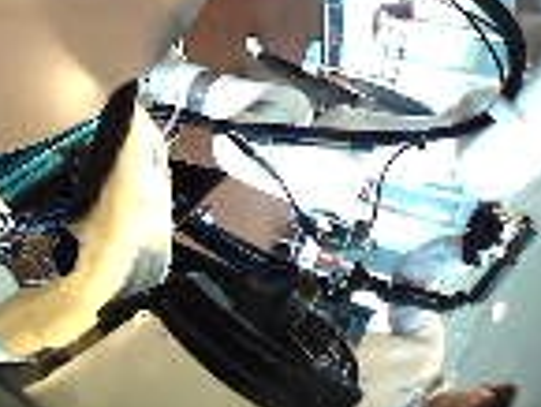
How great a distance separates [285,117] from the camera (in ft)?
1.30

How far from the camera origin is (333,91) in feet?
5.55

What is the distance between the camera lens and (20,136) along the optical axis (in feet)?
0.96

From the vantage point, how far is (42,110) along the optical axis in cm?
29.6

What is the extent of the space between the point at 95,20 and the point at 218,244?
2.338 ft

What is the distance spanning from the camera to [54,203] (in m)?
0.48

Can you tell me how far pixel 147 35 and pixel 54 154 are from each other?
266 mm

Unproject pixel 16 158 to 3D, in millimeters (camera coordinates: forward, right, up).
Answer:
(369, -388, 10)

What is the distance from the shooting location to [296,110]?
409 mm

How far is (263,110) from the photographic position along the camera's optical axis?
1.287ft

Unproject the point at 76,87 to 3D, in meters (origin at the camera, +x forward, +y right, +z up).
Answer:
(0.315, -0.260, 0.122)

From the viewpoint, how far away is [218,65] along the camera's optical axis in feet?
5.58

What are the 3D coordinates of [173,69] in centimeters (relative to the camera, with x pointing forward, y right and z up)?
(45.5, -17.5, 22.4)

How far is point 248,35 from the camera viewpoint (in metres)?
1.81

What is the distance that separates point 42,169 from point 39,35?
258 millimetres
